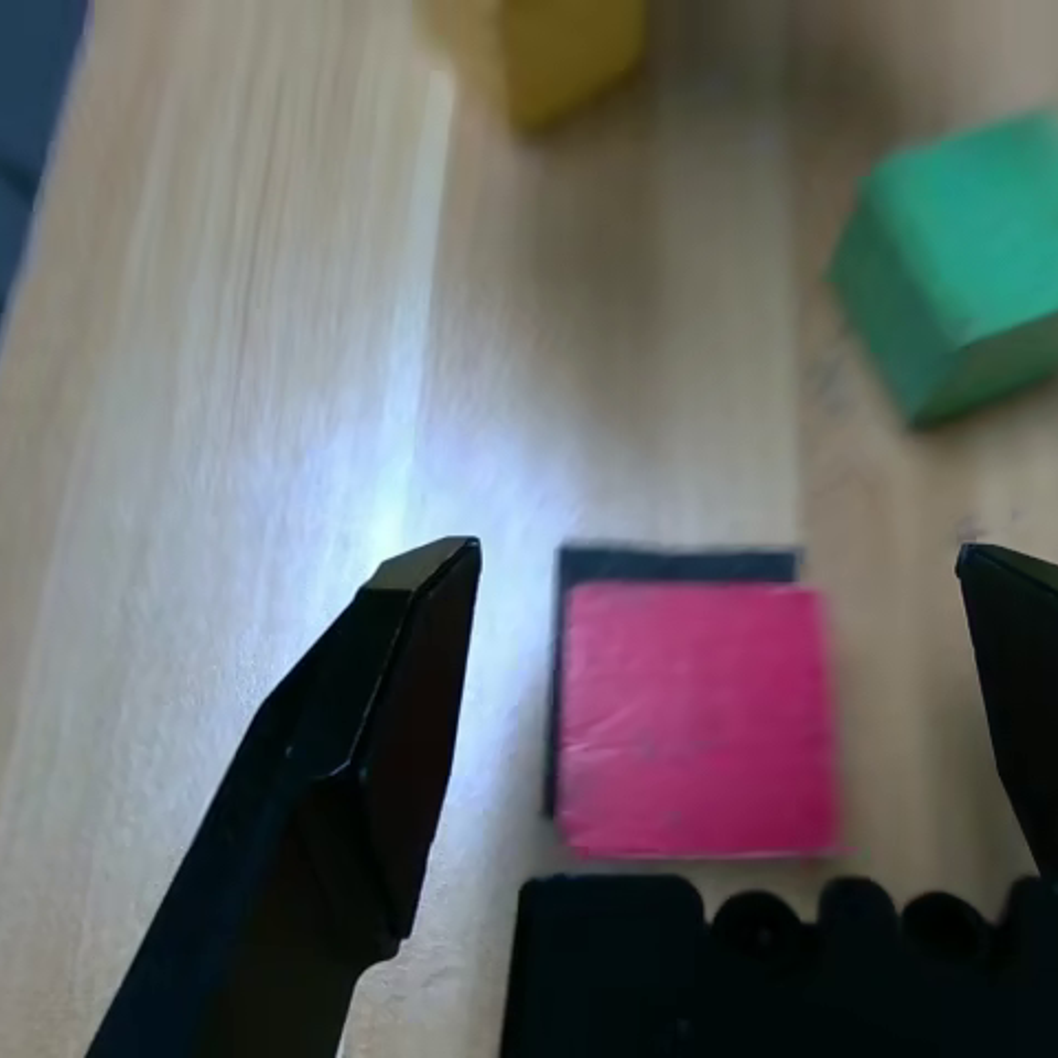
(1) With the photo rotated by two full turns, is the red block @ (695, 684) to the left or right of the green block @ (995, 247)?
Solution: left
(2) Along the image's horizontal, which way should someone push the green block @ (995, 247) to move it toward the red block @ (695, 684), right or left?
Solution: left
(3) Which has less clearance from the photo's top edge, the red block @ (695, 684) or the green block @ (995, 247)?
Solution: the green block
